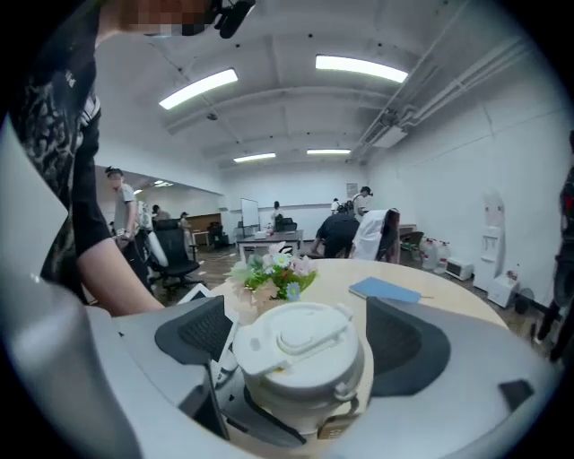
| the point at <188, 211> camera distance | 449.5cm |
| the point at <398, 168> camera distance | 289.6cm |
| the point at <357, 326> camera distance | 28.0cm |
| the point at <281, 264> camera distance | 28.4cm |
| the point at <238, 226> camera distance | 520.6cm |
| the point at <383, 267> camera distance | 60.7cm |
